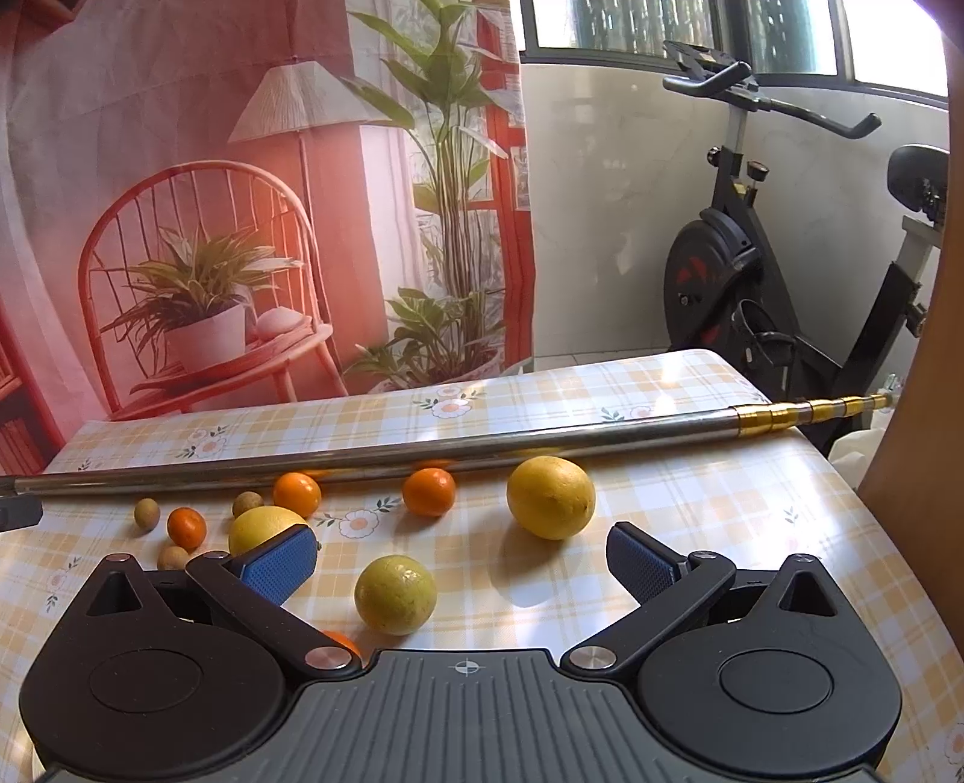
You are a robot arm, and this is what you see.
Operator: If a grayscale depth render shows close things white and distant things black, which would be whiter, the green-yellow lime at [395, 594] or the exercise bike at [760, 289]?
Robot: the green-yellow lime
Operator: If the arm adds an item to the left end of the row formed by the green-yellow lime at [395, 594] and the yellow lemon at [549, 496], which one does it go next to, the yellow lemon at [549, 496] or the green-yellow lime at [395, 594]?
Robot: the green-yellow lime
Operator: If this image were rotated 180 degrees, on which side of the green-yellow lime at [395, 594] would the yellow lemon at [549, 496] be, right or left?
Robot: left
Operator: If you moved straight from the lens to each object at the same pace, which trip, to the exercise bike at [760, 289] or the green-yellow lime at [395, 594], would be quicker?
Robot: the green-yellow lime
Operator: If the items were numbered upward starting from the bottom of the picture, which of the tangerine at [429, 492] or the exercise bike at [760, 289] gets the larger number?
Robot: the exercise bike
